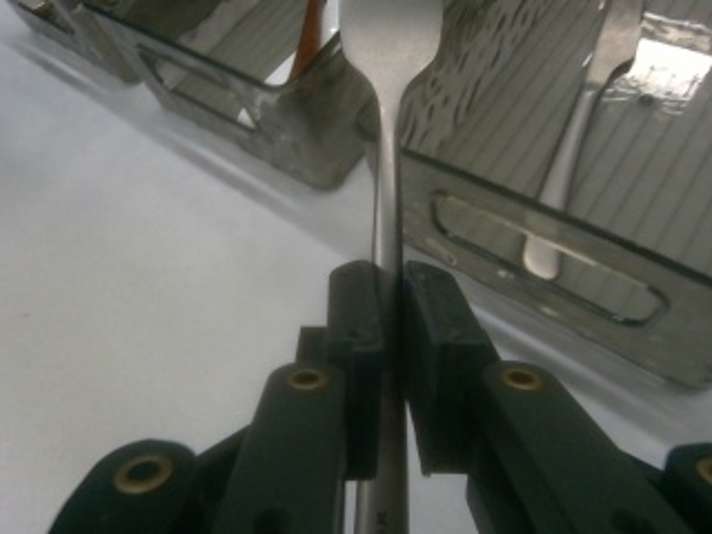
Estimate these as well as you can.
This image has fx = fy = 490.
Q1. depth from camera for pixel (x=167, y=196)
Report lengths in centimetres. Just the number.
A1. 28.1

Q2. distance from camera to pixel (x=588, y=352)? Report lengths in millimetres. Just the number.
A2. 200

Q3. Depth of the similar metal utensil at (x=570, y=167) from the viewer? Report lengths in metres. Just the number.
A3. 0.237

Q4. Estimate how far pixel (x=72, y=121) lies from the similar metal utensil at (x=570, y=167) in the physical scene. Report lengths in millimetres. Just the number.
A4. 318

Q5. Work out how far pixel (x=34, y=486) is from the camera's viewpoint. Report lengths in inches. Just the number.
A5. 8.6

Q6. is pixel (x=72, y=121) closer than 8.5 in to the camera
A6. nope

